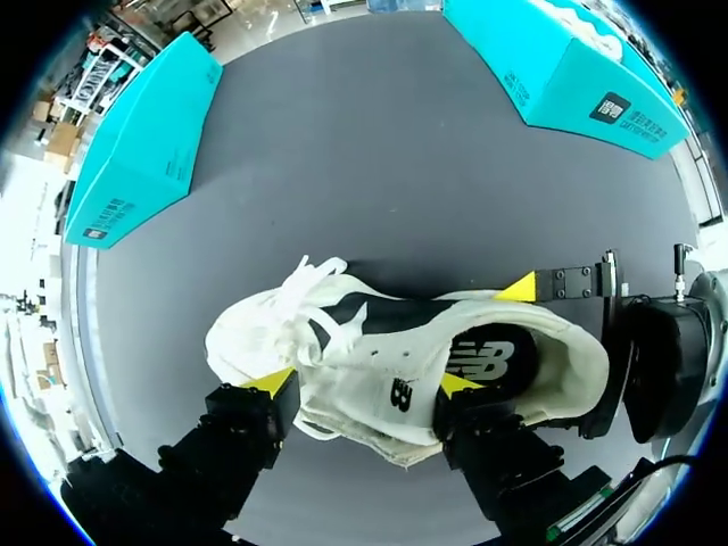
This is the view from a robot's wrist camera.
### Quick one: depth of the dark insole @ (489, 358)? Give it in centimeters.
14.7 centimeters

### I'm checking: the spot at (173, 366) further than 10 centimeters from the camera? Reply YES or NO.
YES

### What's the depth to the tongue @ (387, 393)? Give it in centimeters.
9.3 centimeters

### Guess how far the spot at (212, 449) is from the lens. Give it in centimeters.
4.9 centimeters

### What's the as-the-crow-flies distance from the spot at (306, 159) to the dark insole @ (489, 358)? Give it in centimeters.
24.2 centimeters

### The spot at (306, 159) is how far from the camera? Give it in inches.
8.6 inches

